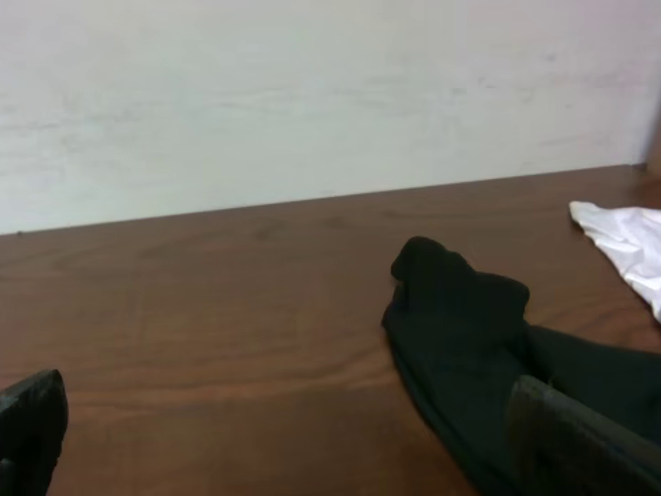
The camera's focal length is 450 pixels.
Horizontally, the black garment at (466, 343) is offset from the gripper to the right.
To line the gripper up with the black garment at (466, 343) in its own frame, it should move 12 centimetres right and 12 centimetres down.
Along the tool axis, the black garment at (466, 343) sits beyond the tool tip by 18 centimetres.
